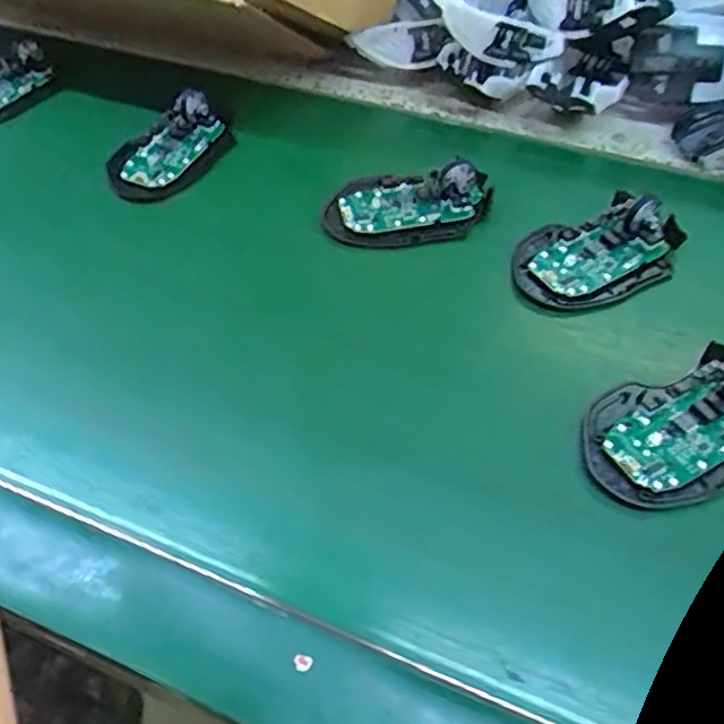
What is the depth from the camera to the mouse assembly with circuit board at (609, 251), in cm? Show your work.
Edges: (519, 293), (675, 218)
True size parallel to the image plane ~ 11.0 cm
Size in pixels = sqrt((675 - 519)**2 + (293 - 218)**2) = 173 px
Focal length ~ 730 px
Distance from the camera = focal length * true size / size in pixels = 730 * 11.0 / 173 = 46.4 cm
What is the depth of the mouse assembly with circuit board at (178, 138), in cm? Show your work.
Edges: (120, 197), (218, 110)
True size parallel to the image plane ~ 10.0 cm
Size in pixels = sqrt((218 - 120)**2 + (197 - 110)**2) = 131 px
Distance from the camera = focal length * true size / size in pixels = 730 * 10.0 / 131 = 55.7 cm
